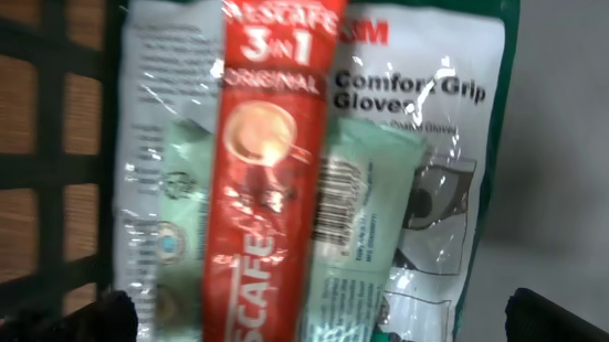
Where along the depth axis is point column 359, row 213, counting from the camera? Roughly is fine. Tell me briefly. 4 inches.
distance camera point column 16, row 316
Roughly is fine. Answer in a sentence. It's 4 inches away.
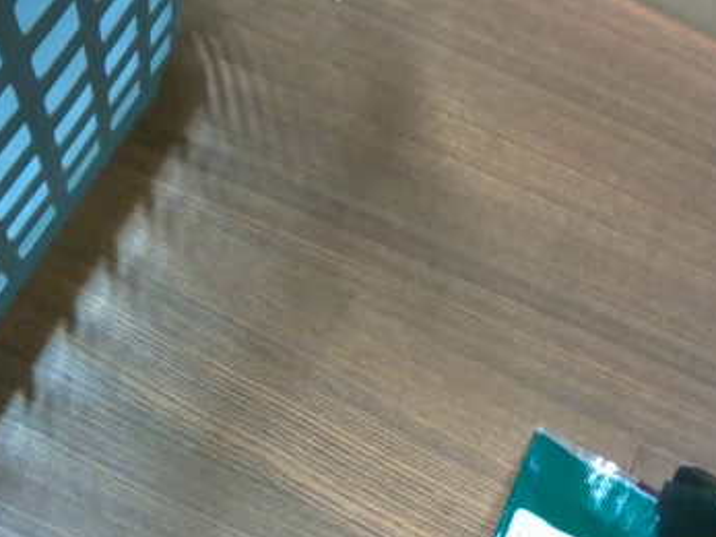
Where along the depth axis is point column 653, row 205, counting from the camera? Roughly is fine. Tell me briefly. 16 inches.
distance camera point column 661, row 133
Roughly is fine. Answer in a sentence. It's 17 inches away.
